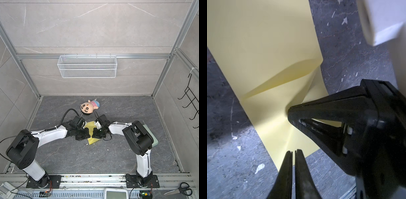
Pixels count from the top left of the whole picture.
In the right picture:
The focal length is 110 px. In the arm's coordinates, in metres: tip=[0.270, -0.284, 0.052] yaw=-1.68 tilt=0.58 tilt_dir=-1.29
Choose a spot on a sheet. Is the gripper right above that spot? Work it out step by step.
Sheet: at (255, 43)
Spot straight below the gripper: (274, 133)
Gap right in the picture: about -0.014 m
Gap up in the picture: about 0.089 m
Picture right, in the arm's axes = (cos(yaw), sin(yaw)) = (cos(-1.68), sin(-1.68)) = (-0.109, -0.994)
Picture up, in the arm's axes = (-sin(yaw), cos(yaw)) = (0.994, -0.109)
Move = gap right * picture right + gap up * picture up = -0.014 * (-0.109, -0.994) + 0.089 * (0.994, -0.109) = (0.090, 0.004) m
New position = tip + move = (0.270, -0.284) + (0.090, 0.004) = (0.360, -0.280) m
Length of the move = sqrt(0.090^2 + 0.004^2) = 0.090 m
Lined up (within 0.02 m)? 0.090 >= 0.02, so no
